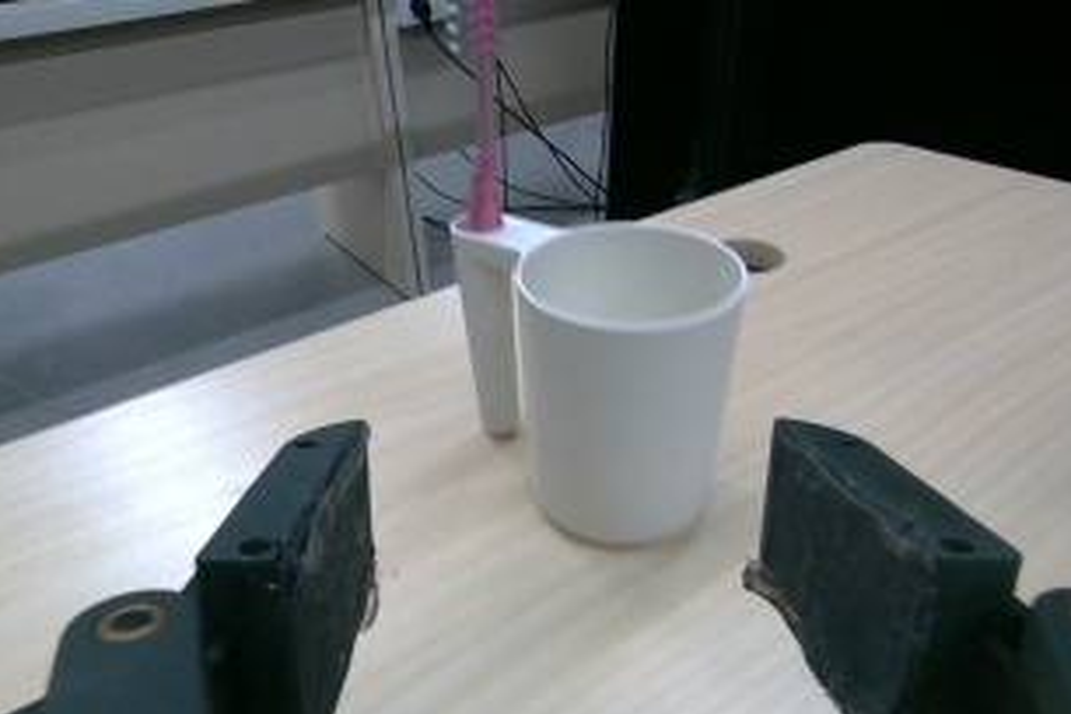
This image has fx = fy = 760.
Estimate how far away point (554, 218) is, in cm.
210.0
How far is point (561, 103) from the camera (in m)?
1.789
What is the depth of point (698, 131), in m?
1.429
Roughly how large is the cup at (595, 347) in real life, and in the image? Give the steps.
Actual size ≈ 11.2 cm
Endpoints: (587, 536), (601, 228)
Size in the image = √((601 − 587)² + (536 − 228)²) = 308 px
